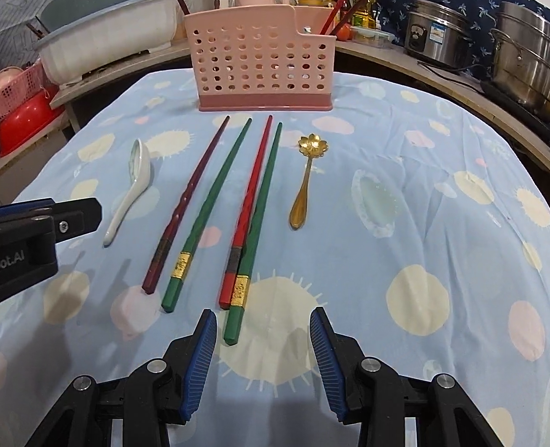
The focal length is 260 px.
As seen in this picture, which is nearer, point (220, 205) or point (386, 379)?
point (386, 379)

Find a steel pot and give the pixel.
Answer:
[535, 62]

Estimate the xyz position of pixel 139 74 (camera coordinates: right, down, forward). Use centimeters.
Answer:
(-31.3, -36.7, 48.9)

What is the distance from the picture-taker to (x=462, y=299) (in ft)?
0.44

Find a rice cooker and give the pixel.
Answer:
(435, 32)

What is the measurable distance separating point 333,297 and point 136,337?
0.12m

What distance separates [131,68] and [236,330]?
612 millimetres

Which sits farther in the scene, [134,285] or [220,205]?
[220,205]

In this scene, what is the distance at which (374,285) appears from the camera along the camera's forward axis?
0.481 ft

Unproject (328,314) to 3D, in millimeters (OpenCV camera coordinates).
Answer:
(30, 49, 135)

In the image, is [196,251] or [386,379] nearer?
[386,379]

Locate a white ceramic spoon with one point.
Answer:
(135, 179)

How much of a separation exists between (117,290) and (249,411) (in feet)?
0.37

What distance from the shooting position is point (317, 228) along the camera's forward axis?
0.18 metres

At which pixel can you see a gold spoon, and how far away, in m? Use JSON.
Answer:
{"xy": [306, 179], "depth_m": 0.215}

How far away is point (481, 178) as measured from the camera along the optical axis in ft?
0.72

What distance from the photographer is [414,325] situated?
0.13 m

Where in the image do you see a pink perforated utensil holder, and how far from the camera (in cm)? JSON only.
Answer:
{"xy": [262, 70], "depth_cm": 28.6}

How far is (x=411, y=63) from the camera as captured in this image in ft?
2.00

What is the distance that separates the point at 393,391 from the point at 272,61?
0.33 m

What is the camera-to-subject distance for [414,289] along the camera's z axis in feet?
0.47

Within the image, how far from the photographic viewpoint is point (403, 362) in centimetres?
11.4
